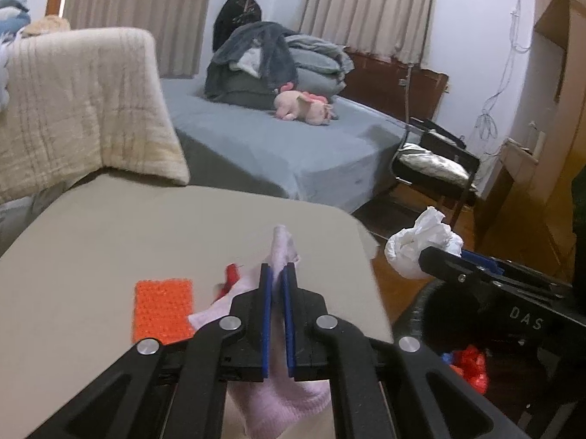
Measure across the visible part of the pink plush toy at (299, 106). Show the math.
Real size ≈ 30.1 cm
Opposite edges: (276, 96), (330, 120)
Size in the image = √((330 - 276)² + (120 - 96)²) = 59 px
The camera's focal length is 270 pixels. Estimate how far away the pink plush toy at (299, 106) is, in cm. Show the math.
Depth = focal length × real size / size in the image = 270 × 30.1 / 59 = 137.7 cm
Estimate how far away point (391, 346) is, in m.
0.069
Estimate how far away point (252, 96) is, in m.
1.430
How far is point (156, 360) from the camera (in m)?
0.060
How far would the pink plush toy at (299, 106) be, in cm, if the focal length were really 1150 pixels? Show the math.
Depth = focal length × real size / size in the image = 1150 × 30.1 / 59 = 586.7 cm
